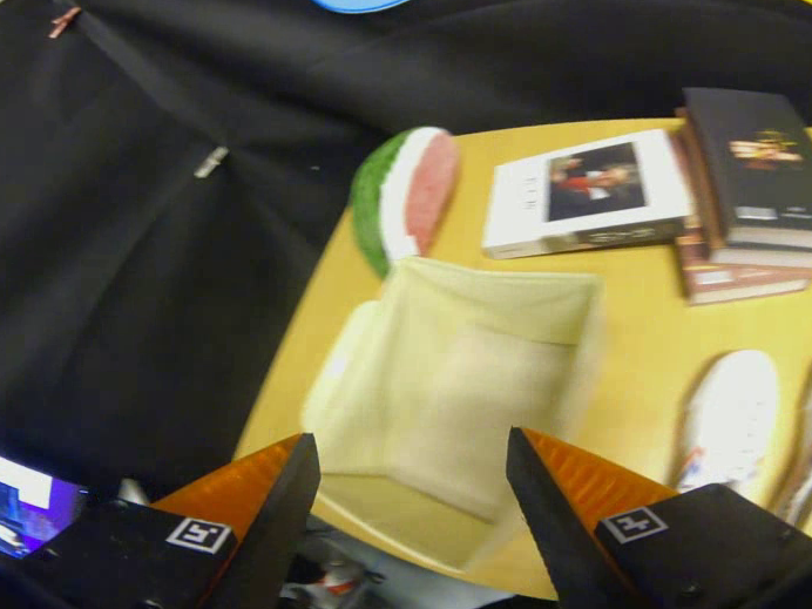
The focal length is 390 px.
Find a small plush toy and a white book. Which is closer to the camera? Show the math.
Small plush toy: pixel (407, 173), depth ≈ 54.0 cm
White book: pixel (595, 194), depth ≈ 42.9 cm
Compare the depths: 42.9 < 54.0
Answer: white book
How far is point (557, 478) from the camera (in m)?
0.102
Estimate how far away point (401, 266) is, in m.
0.365
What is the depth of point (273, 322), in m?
1.071
